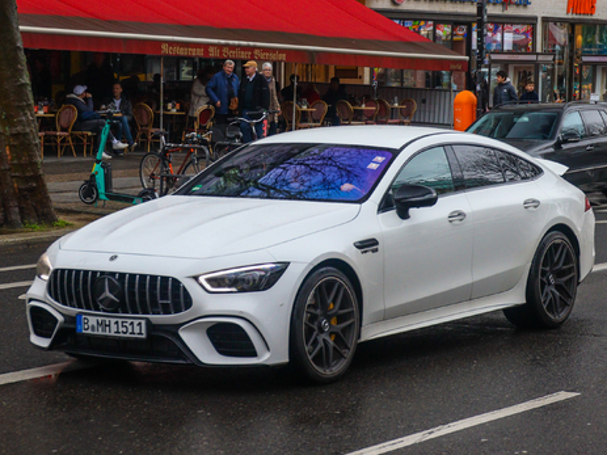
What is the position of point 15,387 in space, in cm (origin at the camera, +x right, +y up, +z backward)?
(-162, -90, -662)

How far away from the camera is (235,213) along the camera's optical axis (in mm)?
6928

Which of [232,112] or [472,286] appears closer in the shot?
[472,286]

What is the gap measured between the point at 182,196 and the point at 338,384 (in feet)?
5.87

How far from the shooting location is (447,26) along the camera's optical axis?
35.3 metres

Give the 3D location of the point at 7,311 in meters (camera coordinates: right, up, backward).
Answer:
(-2.25, -0.64, -8.98)

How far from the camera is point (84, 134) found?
23.9 metres

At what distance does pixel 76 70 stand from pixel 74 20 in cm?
491

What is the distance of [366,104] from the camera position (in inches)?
1181

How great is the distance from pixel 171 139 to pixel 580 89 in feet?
60.9

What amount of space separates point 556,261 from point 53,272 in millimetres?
3697

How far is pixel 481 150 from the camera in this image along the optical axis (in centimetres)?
823

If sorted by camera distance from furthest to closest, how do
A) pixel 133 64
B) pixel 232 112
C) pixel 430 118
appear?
pixel 430 118
pixel 133 64
pixel 232 112

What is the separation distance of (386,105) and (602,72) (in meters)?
13.6

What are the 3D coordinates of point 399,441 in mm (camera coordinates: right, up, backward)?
(456, -1017, -5626)

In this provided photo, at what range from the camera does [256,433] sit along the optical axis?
573 centimetres

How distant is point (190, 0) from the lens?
25196 millimetres

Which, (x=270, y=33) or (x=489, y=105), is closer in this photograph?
(x=270, y=33)

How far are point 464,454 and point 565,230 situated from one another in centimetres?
350

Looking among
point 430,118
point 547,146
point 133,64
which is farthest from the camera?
point 430,118

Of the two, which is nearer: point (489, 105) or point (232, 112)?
point (232, 112)

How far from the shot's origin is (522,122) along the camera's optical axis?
57.4ft

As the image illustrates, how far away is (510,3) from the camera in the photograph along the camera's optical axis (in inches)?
1459
